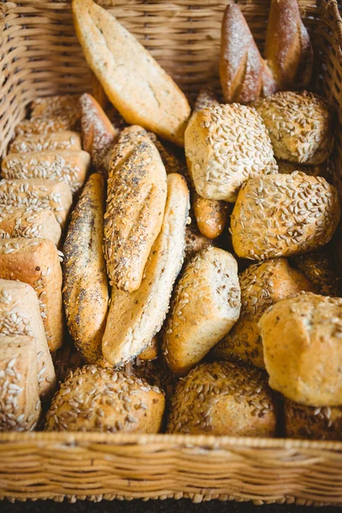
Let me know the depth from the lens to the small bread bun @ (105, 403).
Approximately 19.1 in.
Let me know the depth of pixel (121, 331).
Approximately 20.0 in.
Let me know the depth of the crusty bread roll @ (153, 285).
Approximately 20.4 in.
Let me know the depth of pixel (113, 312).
Approximately 20.8 in.
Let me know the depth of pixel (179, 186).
Approximately 22.5 in.
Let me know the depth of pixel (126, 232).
Approximately 21.0 in.
